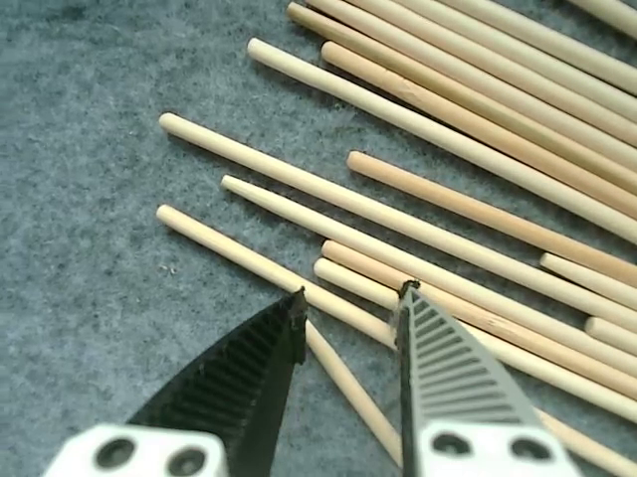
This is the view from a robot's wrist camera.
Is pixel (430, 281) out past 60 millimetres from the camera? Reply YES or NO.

YES

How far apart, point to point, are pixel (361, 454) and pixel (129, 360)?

approx. 77 millimetres

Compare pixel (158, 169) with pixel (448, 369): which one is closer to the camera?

pixel (448, 369)

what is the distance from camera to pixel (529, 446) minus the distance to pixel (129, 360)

approx. -73 millimetres

